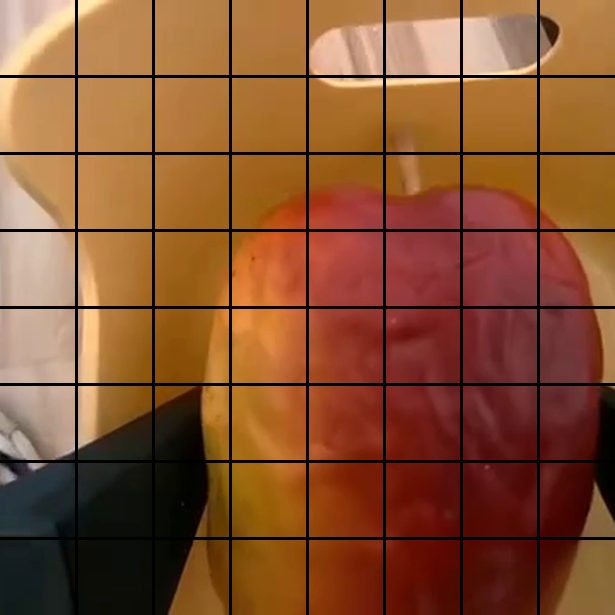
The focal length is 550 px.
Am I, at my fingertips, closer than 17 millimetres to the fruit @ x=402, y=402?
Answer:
no
